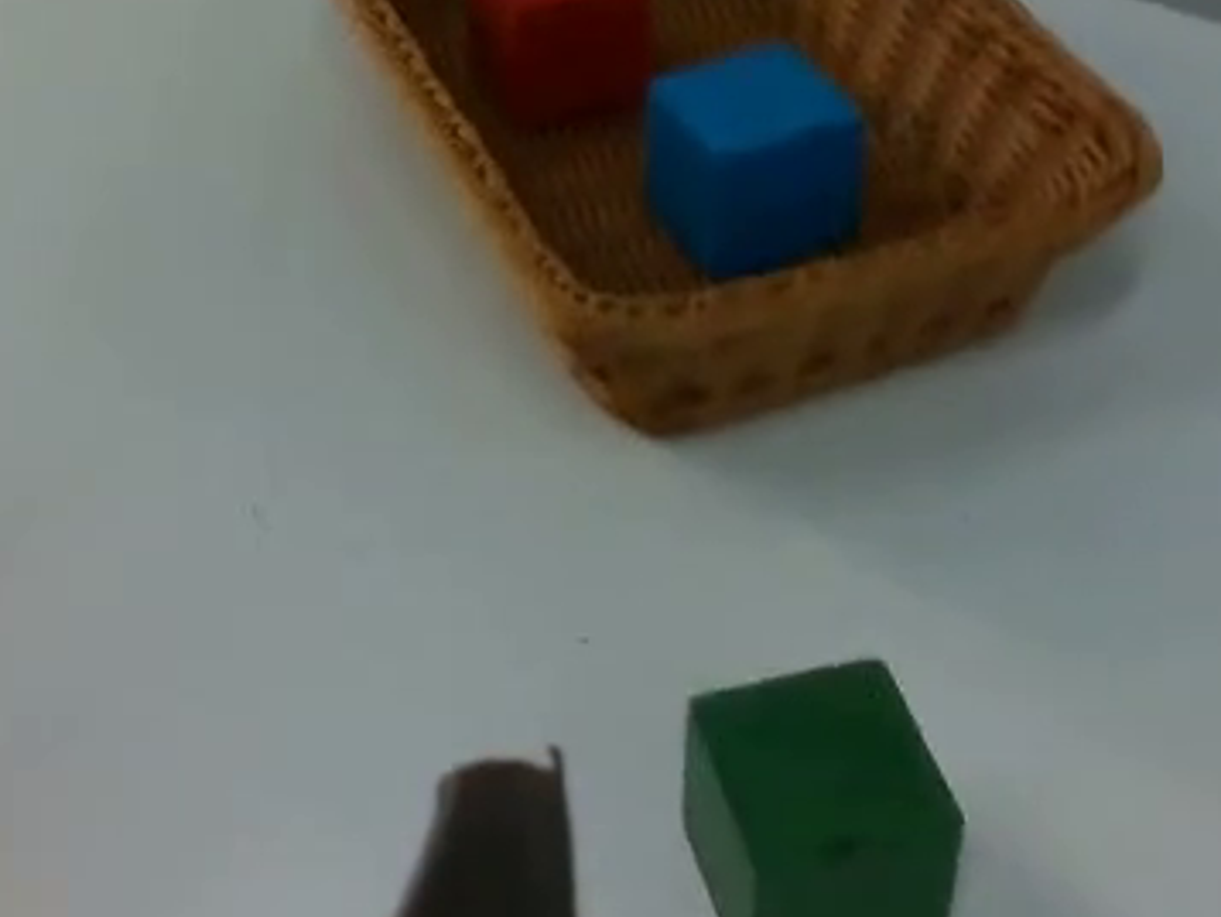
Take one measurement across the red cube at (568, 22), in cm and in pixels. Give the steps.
True span ≈ 6.1 cm
Edges: (473, 36), (649, 11)
Apparent span = √((649 − 473)² + (36 − 11)²) = 178 px
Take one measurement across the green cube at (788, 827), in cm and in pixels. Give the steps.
True span ≈ 6.3 cm
Edges: (694, 850), (947, 789)
Apparent span = √((947 − 694)² + (850 − 789)²) = 260 px
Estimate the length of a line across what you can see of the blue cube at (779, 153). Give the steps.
True span ≈ 7.2 cm
Edges: (649, 191), (863, 130)
Apparent span = √((863 − 649)² + (191 − 130)²) = 223 px
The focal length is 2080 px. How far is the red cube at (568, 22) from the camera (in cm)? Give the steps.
Depth = focal length × true span ÷ apparent span = 2080 × 6.1 ÷ 178 = 71.3 cm
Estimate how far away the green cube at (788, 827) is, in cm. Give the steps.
Depth = focal length × true span ÷ apparent span = 2080 × 6.3 ÷ 260 = 50.4 cm
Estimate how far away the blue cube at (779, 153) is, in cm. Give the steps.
Depth = focal length × true span ÷ apparent span = 2080 × 7.2 ÷ 223 = 67.2 cm
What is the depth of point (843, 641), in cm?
56.0
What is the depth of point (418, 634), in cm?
56.9
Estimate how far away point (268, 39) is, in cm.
79.9
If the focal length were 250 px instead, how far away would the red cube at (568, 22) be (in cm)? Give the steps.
Depth = focal length × true span ÷ apparent span = 250 × 6.1 ÷ 178 = 8.6 cm
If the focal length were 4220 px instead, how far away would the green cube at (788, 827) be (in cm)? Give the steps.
Depth = focal length × true span ÷ apparent span = 4220 × 6.3 ÷ 260 = 102.3 cm
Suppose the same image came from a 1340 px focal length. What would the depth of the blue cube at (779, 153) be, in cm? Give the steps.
Depth = focal length × true span ÷ apparent span = 1340 × 7.2 ÷ 223 = 43.3 cm
